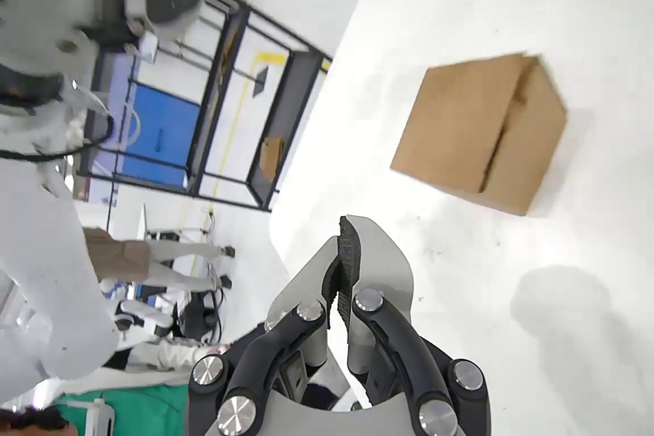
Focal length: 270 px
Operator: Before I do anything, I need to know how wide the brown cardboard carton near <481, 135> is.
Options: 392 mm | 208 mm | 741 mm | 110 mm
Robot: 110 mm
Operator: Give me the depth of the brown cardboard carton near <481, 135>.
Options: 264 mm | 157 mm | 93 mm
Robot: 157 mm
